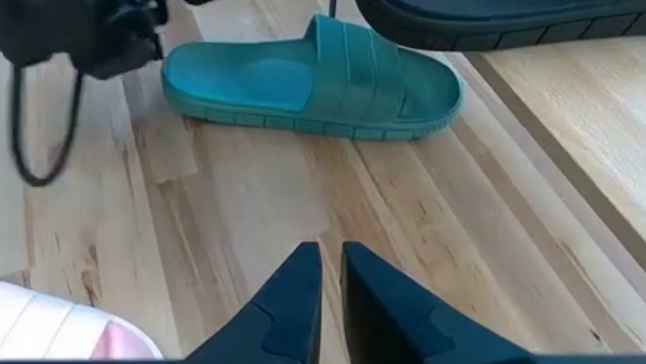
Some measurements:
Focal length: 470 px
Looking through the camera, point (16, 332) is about 244mm away.
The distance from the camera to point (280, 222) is 362mm.
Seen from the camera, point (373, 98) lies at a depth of 376mm.
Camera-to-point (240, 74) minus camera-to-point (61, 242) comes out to 61mm.
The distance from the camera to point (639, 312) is 340mm.
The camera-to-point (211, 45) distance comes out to 411mm.
